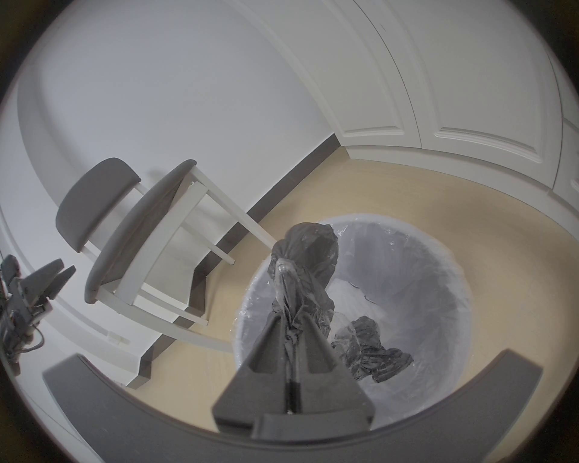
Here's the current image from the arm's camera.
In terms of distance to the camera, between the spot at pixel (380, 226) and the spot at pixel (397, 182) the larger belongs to the spot at pixel (397, 182).
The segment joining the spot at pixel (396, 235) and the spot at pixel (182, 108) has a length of 90.0 centimeters.
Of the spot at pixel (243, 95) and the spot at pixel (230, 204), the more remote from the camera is the spot at pixel (243, 95).
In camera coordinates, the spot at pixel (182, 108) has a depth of 50.0 centimeters.
